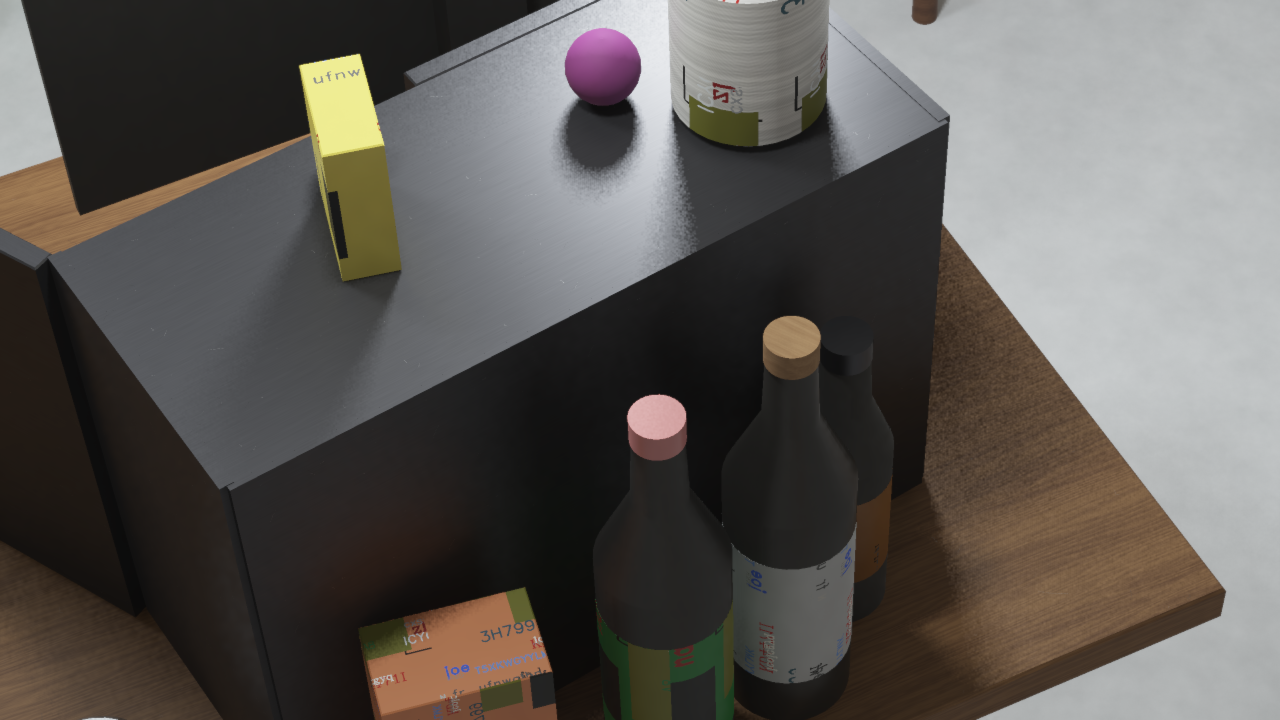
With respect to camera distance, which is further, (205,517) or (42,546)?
(42,546)

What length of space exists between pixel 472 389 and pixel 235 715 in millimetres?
308

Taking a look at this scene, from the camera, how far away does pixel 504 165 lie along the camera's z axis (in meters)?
1.484

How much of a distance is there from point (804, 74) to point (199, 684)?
53.4cm

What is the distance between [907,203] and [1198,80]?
1.470 metres

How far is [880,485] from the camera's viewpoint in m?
1.574

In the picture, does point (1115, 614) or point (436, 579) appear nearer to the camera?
point (436, 579)

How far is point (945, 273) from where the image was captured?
6.081 feet

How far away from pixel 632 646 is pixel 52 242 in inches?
25.11

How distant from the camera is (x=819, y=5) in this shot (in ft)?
4.692

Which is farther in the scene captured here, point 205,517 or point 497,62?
point 497,62

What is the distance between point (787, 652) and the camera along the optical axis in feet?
5.122

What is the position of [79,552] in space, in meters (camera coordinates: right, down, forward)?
(-0.344, 0.118, 1.660)

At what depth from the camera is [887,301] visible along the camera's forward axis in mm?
1574

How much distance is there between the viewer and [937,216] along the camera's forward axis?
154.8 centimetres

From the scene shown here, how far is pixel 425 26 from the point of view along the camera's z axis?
5.763 feet

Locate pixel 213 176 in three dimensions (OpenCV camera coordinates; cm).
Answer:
(-30.6, -13.2, 193.9)

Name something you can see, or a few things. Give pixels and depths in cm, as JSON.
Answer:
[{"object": "bottle", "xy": [664, 584], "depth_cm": 143.5}, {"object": "box", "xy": [351, 167], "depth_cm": 137.0}]
